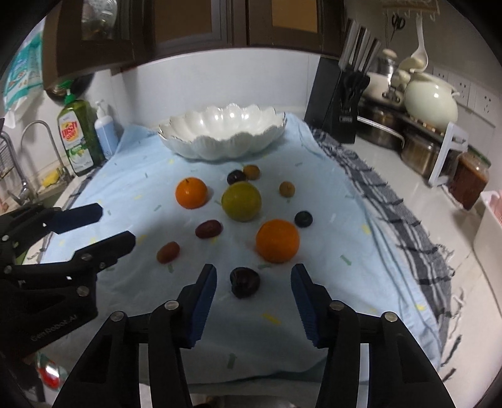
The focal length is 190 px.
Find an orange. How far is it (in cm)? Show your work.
Pixel: (278, 238)
Edges: (255, 241), (299, 241)
Span in pixels = 299 − 255 = 44 px
Real span ≈ 4.2 cm
Distance from the camera = focal length × real span ÷ span in pixels = 190 × 4.2 ÷ 44 = 18.1 cm
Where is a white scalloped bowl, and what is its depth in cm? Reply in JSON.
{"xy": [227, 125], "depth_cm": 47.6}
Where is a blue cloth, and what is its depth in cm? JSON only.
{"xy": [253, 336], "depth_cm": 13.3}
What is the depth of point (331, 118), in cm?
40.1
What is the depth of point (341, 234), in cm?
21.2
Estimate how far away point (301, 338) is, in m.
0.129
